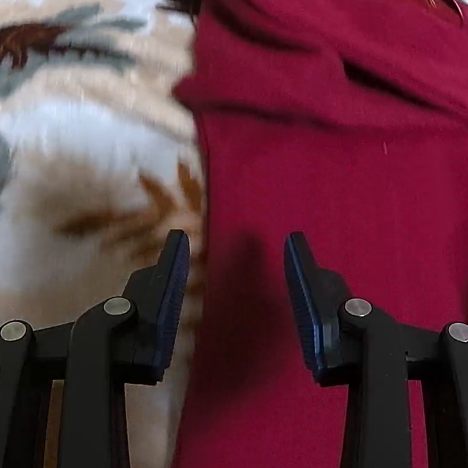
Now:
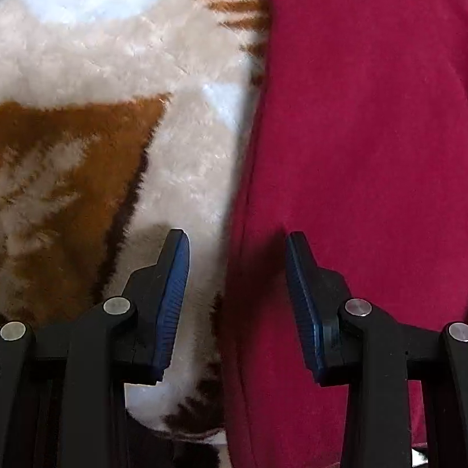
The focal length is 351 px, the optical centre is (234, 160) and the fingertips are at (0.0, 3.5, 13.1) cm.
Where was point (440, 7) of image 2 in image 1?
[437, 179]
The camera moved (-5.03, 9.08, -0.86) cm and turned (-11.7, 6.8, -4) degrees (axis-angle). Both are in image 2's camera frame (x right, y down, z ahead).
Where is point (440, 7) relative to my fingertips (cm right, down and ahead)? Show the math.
In image 1: (437, 179)
Lens distortion: too large to triangulate
Estimated depth ≈ 19.9 cm
Right of the camera ≈ 14.5 cm
Down from the camera ≈ -10.8 cm
Offset = (right, down, depth) - fingertips = (14.5, -10.8, 19.9) - (0.0, 3.5, 13.1) = (14.5, -14.3, 6.8) cm
Would closing now pinch that exact spot? no
